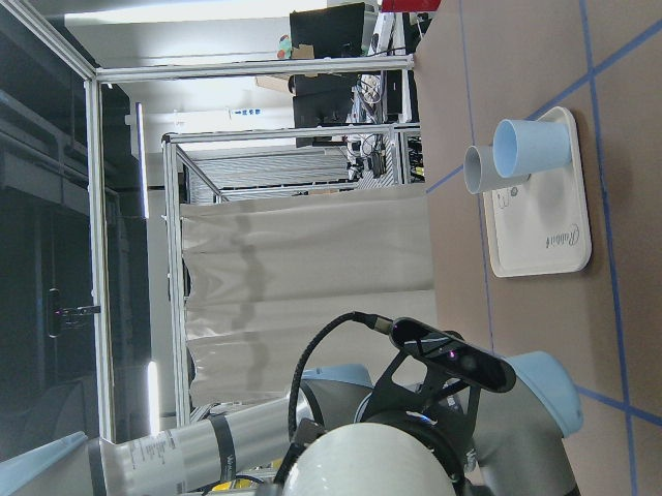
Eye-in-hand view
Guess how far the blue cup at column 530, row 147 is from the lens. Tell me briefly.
The camera sees the blue cup at column 530, row 147 at a depth of 60cm.
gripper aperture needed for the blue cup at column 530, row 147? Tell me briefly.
To grasp the blue cup at column 530, row 147, the gripper must open about 7cm.
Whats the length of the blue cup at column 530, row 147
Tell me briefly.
The estimate for the length of the blue cup at column 530, row 147 is 10cm.
